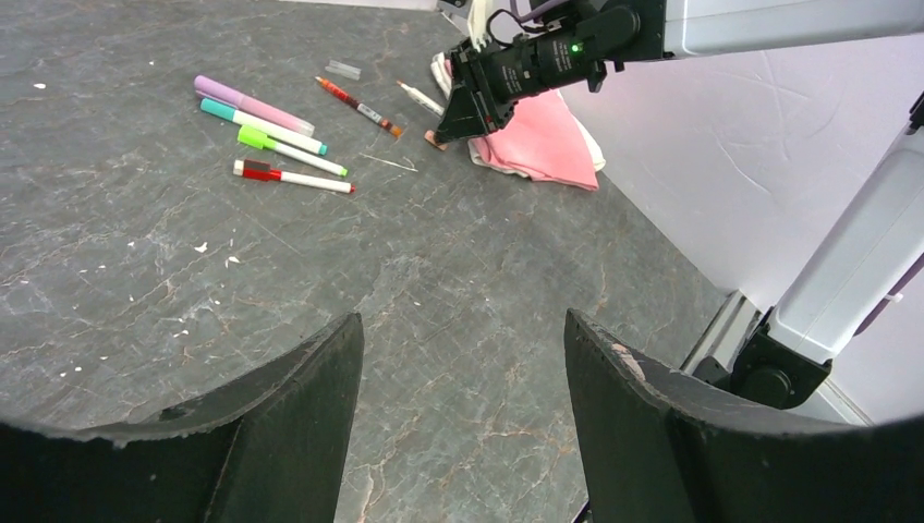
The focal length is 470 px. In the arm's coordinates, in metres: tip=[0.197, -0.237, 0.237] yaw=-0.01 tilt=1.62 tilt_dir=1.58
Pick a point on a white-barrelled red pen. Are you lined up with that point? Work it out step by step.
White-barrelled red pen: pixel (255, 169)
Spot straight below the gripper: (312, 509)
Offset right in the image ≈ -0.113 m
Offset up in the image ≈ 0.270 m
Image right, in the arm's axes = (cos(yaw), sin(yaw)) = (cos(-0.01), sin(-0.01)) = (1.000, -0.010)
Image up, in the arm's axes = (-sin(yaw), cos(yaw)) = (0.010, 1.000)
Move = offset right × image right + offset up × image up = -0.113 × (1.000, -0.010) + 0.270 × (0.010, 1.000) = (-0.110, 0.271) m
New position = tip + move = (0.197, -0.237) + (-0.110, 0.271) = (0.087, 0.034) m
Distance to move = √((-0.110)² + 0.271²) = 0.292 m
Lined up (within 0.02 m)? 0.292 ≥ 0.02, so no
